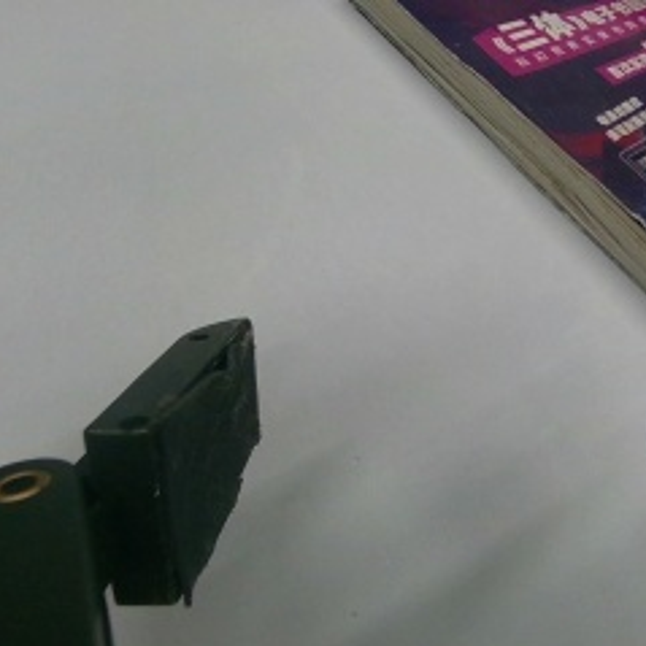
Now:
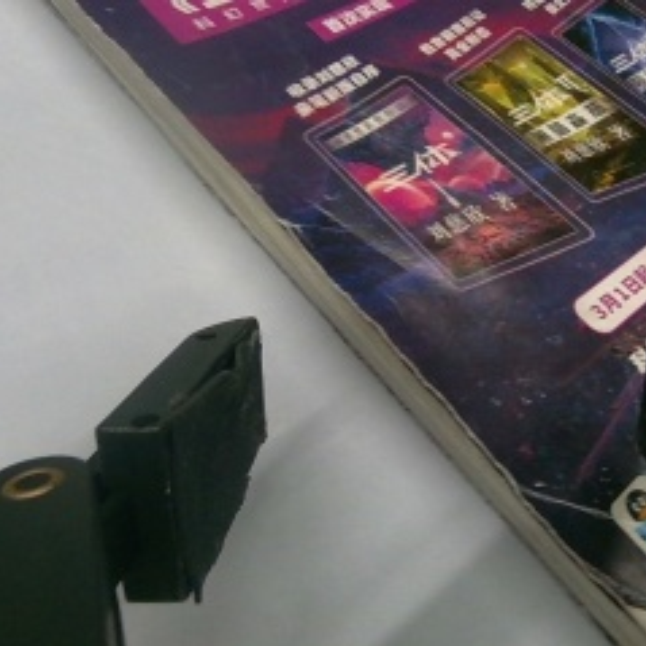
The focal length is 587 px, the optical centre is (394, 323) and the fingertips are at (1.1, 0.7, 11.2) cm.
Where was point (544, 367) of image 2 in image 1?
out of view
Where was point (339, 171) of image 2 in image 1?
out of view
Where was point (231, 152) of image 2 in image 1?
[578, 159]
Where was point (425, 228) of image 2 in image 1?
out of view
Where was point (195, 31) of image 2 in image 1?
[518, 67]
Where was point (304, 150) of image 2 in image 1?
[622, 165]
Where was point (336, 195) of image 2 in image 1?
out of view
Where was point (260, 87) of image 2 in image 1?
[577, 115]
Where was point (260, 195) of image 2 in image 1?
[612, 194]
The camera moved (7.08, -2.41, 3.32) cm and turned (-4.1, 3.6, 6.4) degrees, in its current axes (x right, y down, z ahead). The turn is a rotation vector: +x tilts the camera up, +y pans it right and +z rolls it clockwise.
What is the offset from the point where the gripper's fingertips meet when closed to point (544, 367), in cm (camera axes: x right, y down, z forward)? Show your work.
Match in image 1: out of view, so can't triangulate
Depth ≈ 11.4 cm
Right of the camera = (x - centre x) * depth / focal length = (544 - 394) * 11.4 / 587 = 2.9 cm
Down from the camera = (y - centre y) * depth / focal length = (367 - 323) * 11.4 / 587 = 0.9 cm
Offset = (right, down, depth) - fingertips = (2.9, 0.9, 11.4) - (1.1, 0.7, 11.2) = (1.8, 0.2, 0.2) cm
Would closing now pinch that exact spot? yes
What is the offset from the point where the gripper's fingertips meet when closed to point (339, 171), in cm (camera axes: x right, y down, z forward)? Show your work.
Match in image 1: out of view, so can't triangulate
Depth ≈ 13.5 cm
Right of the camera = (x - centre x) * depth / focal length = (339 - 394) * 13.5 / 587 = -1.3 cm
Down from the camera = (y - centre y) * depth / focal length = (171 - 323) * 13.5 / 587 = -3.5 cm
Offset = (right, down, depth) - fingertips = (-1.3, -3.5, 13.5) - (1.1, 0.7, 11.2) = (-2.4, -4.2, 2.3) cm
Would closing now pinch that exact spot? no
